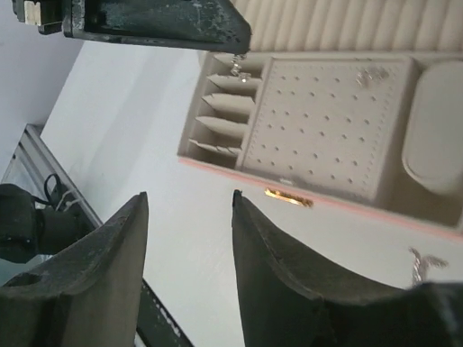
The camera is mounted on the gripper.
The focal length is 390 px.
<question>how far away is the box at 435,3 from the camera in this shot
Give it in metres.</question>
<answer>roughly 0.248 metres</answer>
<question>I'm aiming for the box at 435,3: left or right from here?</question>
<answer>right</answer>
